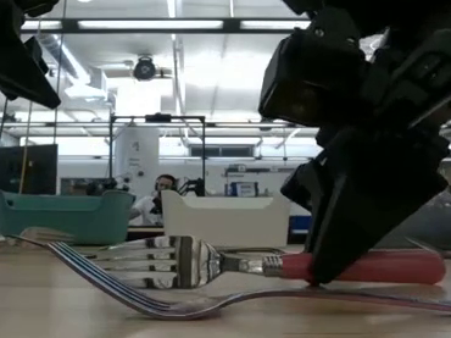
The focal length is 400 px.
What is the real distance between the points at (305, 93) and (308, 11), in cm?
7.1
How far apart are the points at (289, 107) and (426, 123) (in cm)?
8.4
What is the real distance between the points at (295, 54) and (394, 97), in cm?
6.4
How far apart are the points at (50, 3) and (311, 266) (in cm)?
34.1
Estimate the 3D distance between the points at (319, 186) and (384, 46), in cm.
10.3
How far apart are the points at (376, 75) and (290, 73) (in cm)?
5.0
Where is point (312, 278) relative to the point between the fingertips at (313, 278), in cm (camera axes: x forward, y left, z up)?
0.5, -0.1, -0.1
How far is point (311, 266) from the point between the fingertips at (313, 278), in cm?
0.9
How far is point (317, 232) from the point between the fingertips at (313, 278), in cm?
2.9
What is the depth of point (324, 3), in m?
0.256
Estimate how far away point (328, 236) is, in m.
0.214
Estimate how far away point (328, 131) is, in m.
0.266
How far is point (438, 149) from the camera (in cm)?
20.9
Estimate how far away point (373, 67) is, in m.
0.239
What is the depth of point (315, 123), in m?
0.269
